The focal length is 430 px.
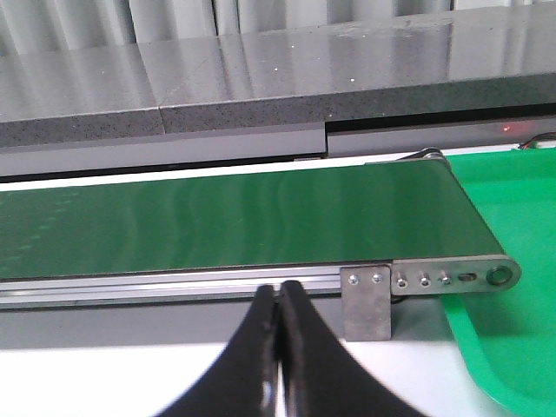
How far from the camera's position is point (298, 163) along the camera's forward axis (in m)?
0.610

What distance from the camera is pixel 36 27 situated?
1173mm

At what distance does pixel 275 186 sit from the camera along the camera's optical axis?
40.0cm

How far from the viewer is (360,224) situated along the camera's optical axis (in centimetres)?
32.8

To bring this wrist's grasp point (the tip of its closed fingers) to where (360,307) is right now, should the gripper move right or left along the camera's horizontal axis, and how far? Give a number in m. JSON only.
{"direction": "right", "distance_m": 0.058}

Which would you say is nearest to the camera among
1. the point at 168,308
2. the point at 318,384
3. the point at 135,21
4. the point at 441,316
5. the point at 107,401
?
the point at 318,384

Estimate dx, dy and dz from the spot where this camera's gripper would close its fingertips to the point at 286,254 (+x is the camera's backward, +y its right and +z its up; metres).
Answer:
(-0.189, 0.005, -0.008)

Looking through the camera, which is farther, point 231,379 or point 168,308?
point 168,308

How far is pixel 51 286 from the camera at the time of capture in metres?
0.314

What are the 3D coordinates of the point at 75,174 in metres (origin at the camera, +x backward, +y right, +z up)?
(-0.654, -0.304, 0.037)

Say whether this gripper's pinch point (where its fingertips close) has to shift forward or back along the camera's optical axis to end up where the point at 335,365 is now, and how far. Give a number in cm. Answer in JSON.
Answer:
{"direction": "back", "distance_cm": 4.2}

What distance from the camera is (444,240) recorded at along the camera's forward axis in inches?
11.80

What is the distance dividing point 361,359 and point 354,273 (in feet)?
0.219

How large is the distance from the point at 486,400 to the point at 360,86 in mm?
401

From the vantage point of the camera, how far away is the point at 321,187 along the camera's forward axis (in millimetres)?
389

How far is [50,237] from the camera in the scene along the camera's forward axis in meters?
0.361

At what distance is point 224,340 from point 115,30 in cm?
106.7

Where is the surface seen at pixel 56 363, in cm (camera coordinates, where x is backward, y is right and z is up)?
(-33.5, -17.0, -12.8)

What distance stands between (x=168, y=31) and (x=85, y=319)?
0.979 metres

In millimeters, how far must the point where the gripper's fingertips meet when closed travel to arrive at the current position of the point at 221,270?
190

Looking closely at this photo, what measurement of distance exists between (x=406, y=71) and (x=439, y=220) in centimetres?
34.1

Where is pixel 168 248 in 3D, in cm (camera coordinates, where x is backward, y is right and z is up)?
(-33.0, -8.2, -3.8)

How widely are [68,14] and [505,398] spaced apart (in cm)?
127.4

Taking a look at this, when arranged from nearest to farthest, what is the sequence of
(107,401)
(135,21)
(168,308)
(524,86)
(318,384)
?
(318,384) → (107,401) → (168,308) → (524,86) → (135,21)

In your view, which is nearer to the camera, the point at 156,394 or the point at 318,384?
the point at 318,384

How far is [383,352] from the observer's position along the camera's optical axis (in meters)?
0.310
